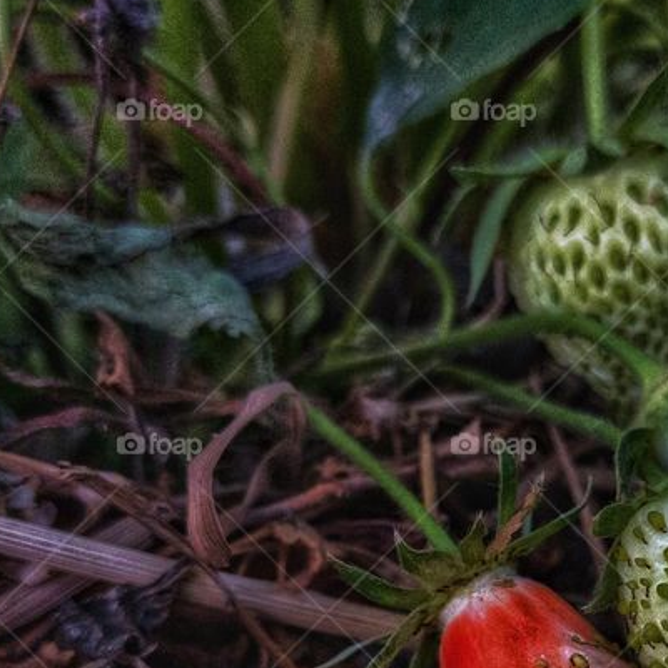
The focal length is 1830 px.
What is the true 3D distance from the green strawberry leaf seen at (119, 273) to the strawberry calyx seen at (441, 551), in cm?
Going straight from the green strawberry leaf seen at (119, 273) to the strawberry calyx seen at (441, 551) covers 4.3 cm.
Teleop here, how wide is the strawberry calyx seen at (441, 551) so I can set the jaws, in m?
The strawberry calyx seen at (441, 551) has a width of 0.022 m.
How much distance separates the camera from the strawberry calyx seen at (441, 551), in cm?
The camera is separated from the strawberry calyx seen at (441, 551) by 16.1 cm.
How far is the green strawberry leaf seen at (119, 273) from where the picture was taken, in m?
The green strawberry leaf seen at (119, 273) lies at roughly 0.175 m from the camera.
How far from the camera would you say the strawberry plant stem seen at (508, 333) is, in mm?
The strawberry plant stem seen at (508, 333) sits 175 mm from the camera.
